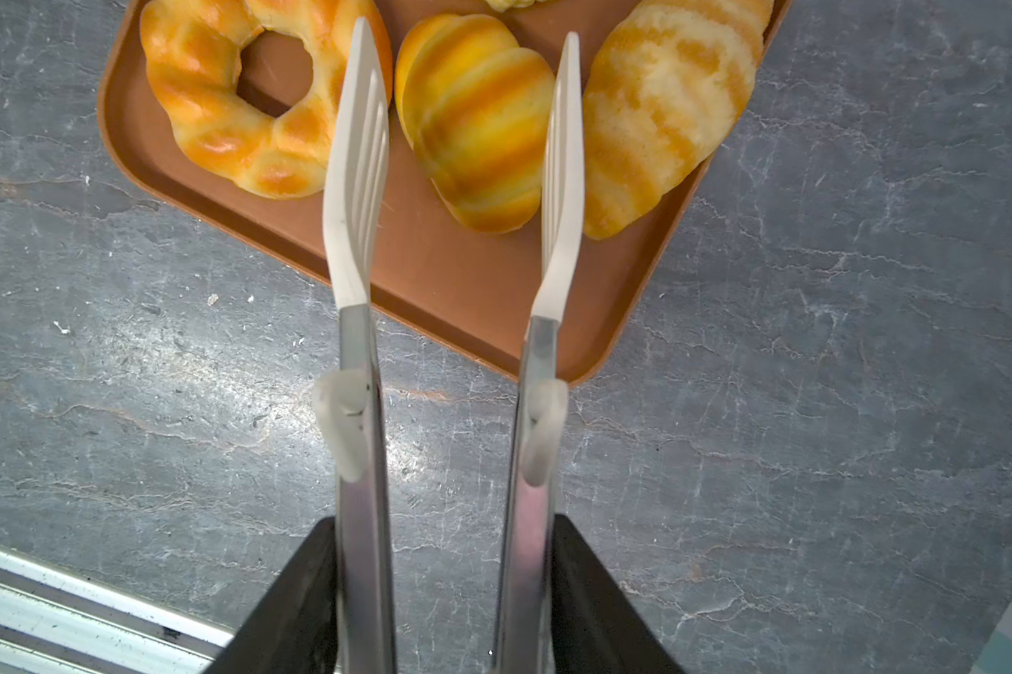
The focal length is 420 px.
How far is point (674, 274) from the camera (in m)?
0.234
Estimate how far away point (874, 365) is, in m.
0.250
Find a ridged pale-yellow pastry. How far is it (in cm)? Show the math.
Location: (675, 61)
Edges: (591, 68), (744, 107)
Apparent size = √((744 − 591)² + (107 − 68)²) = 158 px
Actual size ≈ 6.6 cm
Distance from the camera = focal length × actual size / apparent size = 420 × 6.6 / 158 = 17.5 cm
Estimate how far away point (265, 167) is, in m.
0.184
